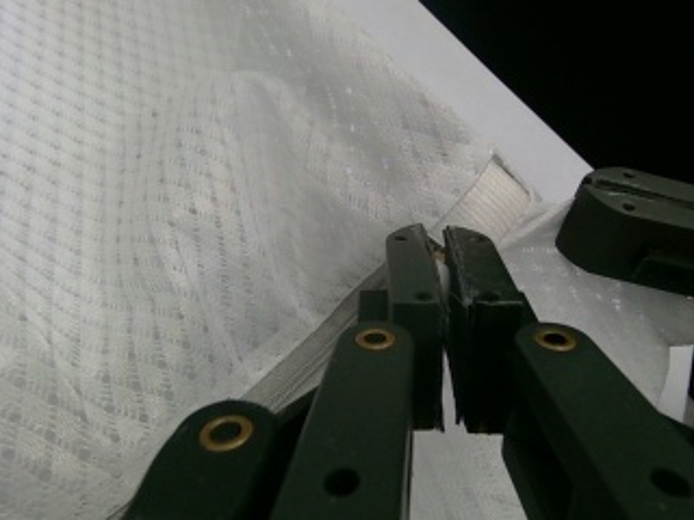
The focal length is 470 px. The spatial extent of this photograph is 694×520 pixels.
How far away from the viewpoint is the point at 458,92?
1.046 feet

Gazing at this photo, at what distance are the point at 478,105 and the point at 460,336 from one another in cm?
28.1

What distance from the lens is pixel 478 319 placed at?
0.241ft

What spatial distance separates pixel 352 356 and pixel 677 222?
9.2 centimetres

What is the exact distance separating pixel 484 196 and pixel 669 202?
0.048 metres

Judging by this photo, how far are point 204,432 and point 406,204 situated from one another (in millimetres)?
83

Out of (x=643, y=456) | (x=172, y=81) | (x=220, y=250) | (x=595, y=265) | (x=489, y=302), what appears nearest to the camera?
(x=643, y=456)

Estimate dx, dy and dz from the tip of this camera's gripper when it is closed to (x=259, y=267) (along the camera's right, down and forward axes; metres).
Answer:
(-0.045, -0.005, 0.030)

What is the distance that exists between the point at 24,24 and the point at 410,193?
0.164m

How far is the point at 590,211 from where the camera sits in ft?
0.376

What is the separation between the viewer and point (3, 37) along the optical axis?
0.584ft

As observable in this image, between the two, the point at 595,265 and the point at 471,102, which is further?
the point at 471,102

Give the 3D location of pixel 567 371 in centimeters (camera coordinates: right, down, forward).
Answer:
(3.0, 1.5, 6.1)

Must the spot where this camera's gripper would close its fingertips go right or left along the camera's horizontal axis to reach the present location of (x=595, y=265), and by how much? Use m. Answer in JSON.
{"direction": "right", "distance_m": 0.046}

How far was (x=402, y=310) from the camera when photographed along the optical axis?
0.256ft

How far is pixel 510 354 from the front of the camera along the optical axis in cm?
6.9

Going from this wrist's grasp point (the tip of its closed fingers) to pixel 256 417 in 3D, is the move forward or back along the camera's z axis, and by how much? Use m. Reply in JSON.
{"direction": "back", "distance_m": 0.051}

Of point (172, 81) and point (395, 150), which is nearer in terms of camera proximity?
point (395, 150)

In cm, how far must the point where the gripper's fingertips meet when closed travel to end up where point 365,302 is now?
2.7

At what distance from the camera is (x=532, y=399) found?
0.061 m

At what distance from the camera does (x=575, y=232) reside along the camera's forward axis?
0.394 ft

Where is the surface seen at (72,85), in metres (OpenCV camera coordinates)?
(-0.101, -0.065, 0.183)

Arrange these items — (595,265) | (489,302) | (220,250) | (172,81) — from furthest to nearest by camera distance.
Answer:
(172,81) → (220,250) → (595,265) → (489,302)

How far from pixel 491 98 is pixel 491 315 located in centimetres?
30.4

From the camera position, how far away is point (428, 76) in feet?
1.020

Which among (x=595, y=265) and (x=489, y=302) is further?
(x=595, y=265)

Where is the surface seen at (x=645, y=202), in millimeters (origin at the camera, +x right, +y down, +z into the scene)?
(76, -15, 113)
